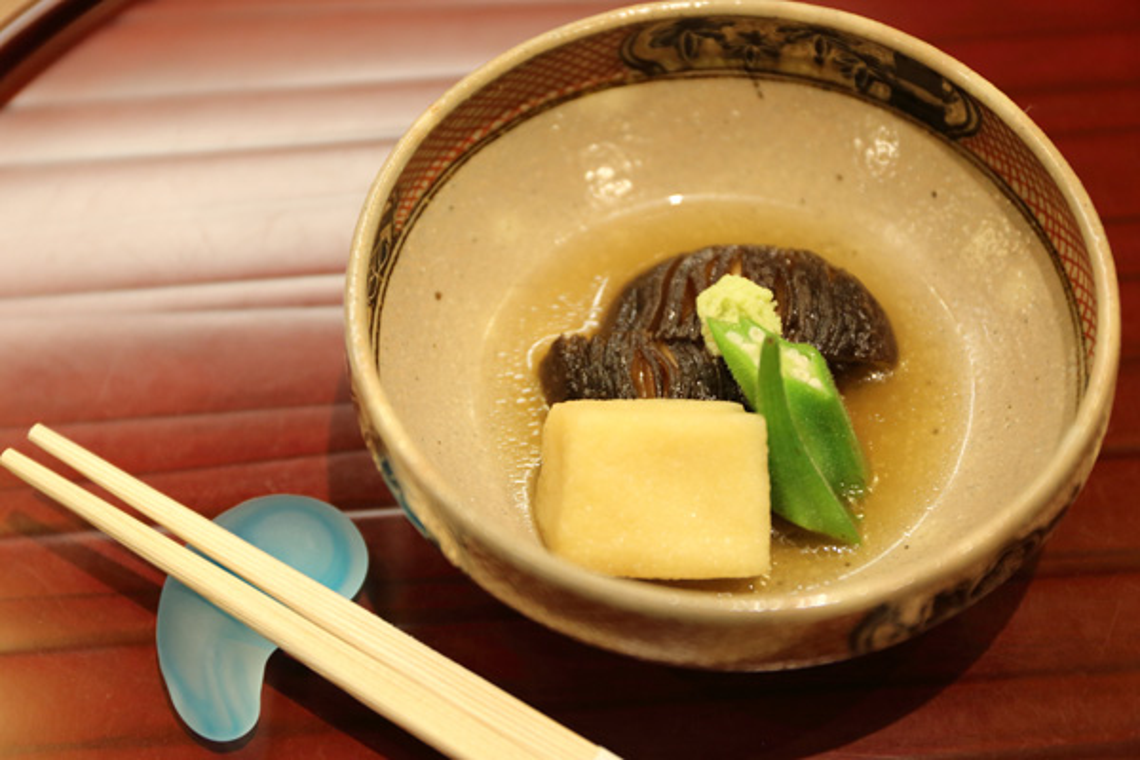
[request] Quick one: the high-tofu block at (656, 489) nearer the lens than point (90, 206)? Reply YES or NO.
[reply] YES
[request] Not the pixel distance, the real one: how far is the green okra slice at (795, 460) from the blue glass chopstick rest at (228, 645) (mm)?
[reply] 109
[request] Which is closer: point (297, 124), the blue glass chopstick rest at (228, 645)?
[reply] blue glass chopstick rest at (228, 645)
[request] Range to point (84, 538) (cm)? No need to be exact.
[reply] 31
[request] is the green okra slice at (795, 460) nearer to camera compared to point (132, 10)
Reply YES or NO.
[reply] YES
